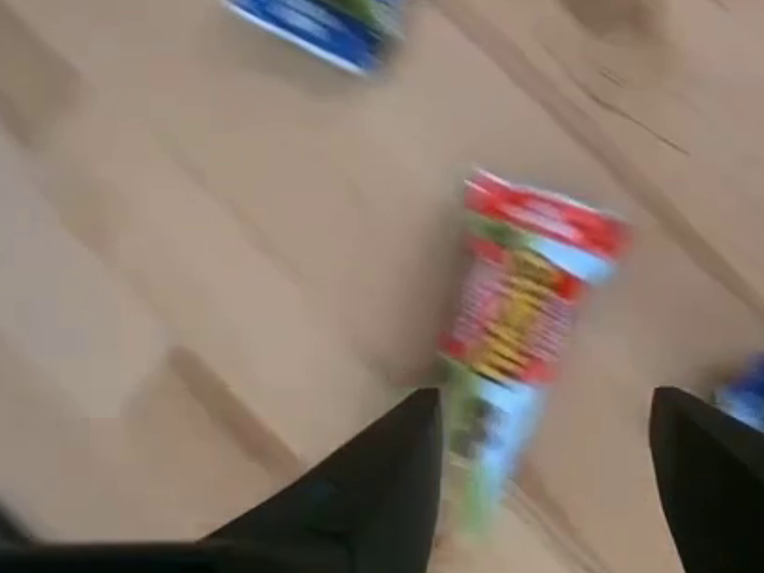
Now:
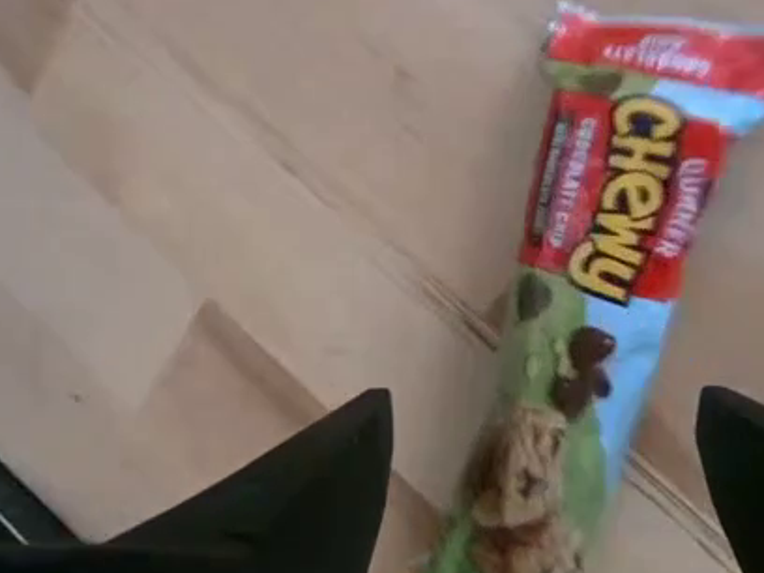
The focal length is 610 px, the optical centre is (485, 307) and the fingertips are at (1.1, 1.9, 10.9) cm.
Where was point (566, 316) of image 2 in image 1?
[468, 391]
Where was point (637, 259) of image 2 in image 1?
[520, 359]
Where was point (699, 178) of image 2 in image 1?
[562, 310]
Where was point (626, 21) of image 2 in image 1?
[521, 190]
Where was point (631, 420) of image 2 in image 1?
[512, 463]
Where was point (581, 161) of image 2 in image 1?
[483, 287]
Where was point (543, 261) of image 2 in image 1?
[455, 353]
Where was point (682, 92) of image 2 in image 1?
[555, 249]
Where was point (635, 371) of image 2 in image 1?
[515, 432]
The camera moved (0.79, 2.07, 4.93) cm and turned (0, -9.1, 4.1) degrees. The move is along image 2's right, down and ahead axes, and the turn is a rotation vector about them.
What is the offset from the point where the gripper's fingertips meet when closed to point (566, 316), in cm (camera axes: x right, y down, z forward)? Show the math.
Same point in image 1: (468, 391)
Lens distortion: small
Corrected for the turn = (468, 391) rotated by (0, 9.1, -4.1) degrees = (571, 389)
Disparity in y = 389 - 316 = 73 px
Pixels from centre = 389 - 307 = 82 px
Depth = (focal length × move down - pixels from centre × move ahead) / disparity = (610 × 2.07 - 82 × 4.93) / 73 = (1262.7 - 404.26) / 73 = 858.44 / 73 = 11.8 cm
Right of the camera = (x - centre x) × depth / focal length = (566 - 485) × 11.8 / 610 = 1.6 cm
Down from the camera = (y - centre y) × depth / focal length = (316 - 307) × 11.8 / 610 = 0.2 cm
Offset = (right, down, depth) - fingertips = (1.6, 0.2, 11.8) - (1.1, 1.9, 10.9) = (0.5, -1.7, 0.9) cm
Between the fingers? maybe
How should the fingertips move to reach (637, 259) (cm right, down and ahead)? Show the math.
Same point in image 1: (520, 359)
Lens distortion: small
Corrected for the turn = (520, 359) rotated by (0, 9.1, -4.1) degrees = (623, 354)
Disparity in y = 354 - 259 = 95 px
Pixels from centre = 354 - 307 = 47 px
Depth = (focal length × move down - pixels from centre × move ahead) / disparity = (610 × 2.07 - 47 × 4.93) / 95 = (1262.7 - 231.71) / 95 = 1030.99 / 95 = 10.9 cm
Right of the camera = (x - centre x) × depth / focal length = (637 - 485) × 10.9 / 610 = 2.7 cm
Down from the camera = (y - centre y) × depth / focal length = (259 - 307) × 10.9 / 610 = -0.9 cm
Offset = (right, down, depth) - fingertips = (2.7, -0.9, 10.9) - (1.1, 1.9, 10.9) = (1.6, -2.8, 0.0) cm
Between the fingers? no
